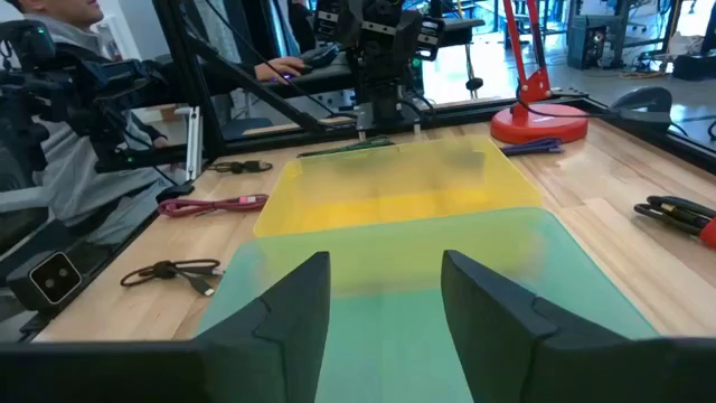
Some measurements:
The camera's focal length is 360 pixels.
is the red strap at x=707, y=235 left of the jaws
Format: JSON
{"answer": false}
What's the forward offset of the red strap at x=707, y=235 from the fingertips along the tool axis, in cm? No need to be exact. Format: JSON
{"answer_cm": 18}
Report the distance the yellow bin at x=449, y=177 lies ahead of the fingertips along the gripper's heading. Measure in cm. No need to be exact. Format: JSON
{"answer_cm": 35}
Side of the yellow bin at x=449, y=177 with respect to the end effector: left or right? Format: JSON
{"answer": "right"}
